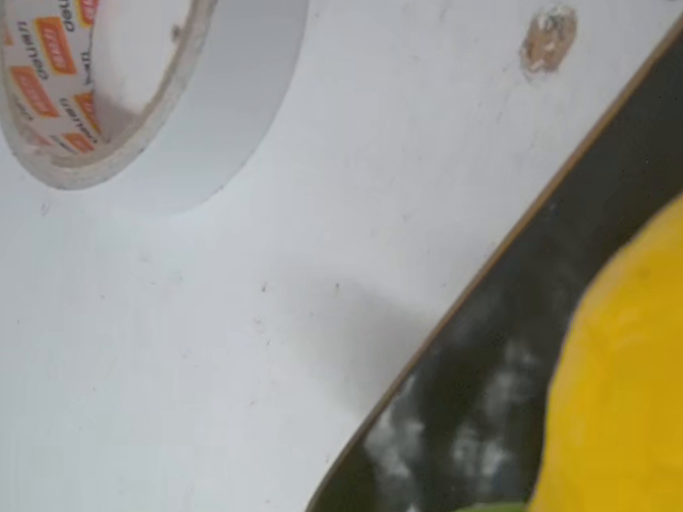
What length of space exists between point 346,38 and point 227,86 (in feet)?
0.092

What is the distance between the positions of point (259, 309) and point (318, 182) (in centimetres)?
3.2

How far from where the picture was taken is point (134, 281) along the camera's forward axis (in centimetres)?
19.7

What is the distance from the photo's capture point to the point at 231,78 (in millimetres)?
158

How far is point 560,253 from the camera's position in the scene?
0.103 meters

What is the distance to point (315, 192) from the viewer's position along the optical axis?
0.521ft

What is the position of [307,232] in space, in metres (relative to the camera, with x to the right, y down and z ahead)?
(-0.006, -0.004, 0.159)

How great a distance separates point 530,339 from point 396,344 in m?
0.041

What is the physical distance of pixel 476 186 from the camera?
13.3 centimetres

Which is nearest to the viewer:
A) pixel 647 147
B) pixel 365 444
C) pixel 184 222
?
pixel 647 147

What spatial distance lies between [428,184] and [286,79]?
47 millimetres

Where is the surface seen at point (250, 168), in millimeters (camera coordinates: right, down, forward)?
(-20, -18, 172)

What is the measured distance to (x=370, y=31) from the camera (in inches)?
6.11

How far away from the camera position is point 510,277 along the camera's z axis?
108 mm

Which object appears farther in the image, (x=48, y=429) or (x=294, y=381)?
(x=48, y=429)

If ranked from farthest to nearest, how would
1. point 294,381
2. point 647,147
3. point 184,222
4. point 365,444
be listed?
point 184,222 → point 294,381 → point 365,444 → point 647,147

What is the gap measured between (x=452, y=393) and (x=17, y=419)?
17.1 centimetres

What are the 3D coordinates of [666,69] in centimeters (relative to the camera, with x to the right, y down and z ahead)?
(4.7, -2.4, 9.9)

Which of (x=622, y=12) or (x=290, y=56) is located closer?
(x=622, y=12)

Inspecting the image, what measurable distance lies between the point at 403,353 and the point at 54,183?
9.6 cm

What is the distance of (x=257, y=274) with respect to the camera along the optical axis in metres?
0.167

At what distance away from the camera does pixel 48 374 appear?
0.717 ft
